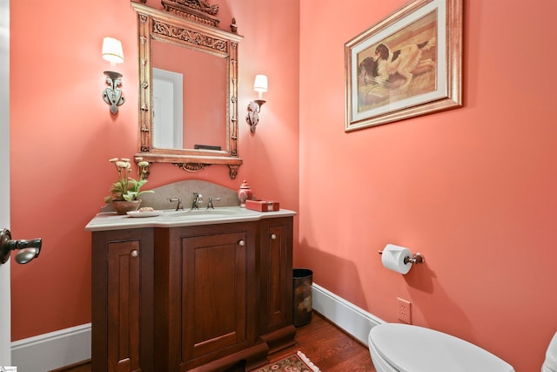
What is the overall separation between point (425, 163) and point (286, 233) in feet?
3.07

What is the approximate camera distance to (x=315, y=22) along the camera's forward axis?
2.25 m

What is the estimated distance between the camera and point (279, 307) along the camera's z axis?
175 centimetres

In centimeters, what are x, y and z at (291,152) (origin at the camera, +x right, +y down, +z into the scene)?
(12, -31, 240)

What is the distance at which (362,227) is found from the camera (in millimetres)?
1804

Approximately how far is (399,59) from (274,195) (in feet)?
4.45

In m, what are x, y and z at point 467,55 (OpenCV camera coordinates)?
(0.90, -0.62, 1.23)

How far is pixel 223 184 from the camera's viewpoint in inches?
80.4

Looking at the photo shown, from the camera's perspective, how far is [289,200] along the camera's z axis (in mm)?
2400

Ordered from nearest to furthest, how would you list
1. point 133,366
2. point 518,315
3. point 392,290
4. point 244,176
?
point 518,315, point 133,366, point 392,290, point 244,176

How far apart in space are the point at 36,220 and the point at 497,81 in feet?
8.01

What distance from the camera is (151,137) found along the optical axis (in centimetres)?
177

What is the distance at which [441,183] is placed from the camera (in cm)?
135

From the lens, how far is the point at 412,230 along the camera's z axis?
4.90 feet

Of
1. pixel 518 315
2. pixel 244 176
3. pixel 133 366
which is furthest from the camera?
pixel 244 176

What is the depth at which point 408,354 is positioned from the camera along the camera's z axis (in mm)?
999

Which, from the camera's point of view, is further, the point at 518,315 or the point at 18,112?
the point at 18,112

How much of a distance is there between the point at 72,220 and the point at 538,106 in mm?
2380

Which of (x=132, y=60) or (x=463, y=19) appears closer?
(x=463, y=19)

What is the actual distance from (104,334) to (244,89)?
1830mm

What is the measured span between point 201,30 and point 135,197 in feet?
4.27

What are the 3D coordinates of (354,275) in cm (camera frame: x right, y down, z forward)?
(55, 64, 187)

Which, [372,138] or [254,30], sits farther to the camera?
[254,30]
